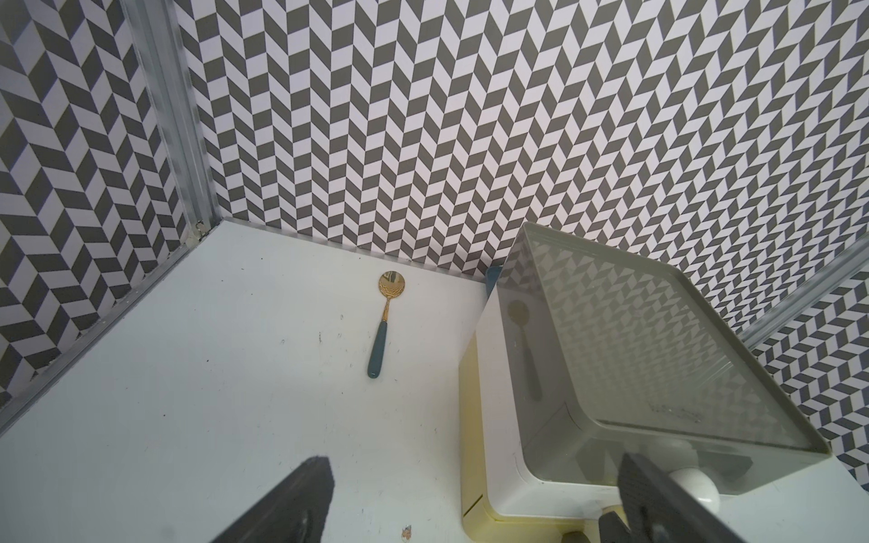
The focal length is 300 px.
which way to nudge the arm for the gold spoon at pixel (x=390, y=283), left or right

left

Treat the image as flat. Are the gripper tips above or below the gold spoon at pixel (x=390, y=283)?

below

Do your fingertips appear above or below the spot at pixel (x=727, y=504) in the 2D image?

above

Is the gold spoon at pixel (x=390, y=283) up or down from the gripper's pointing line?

down

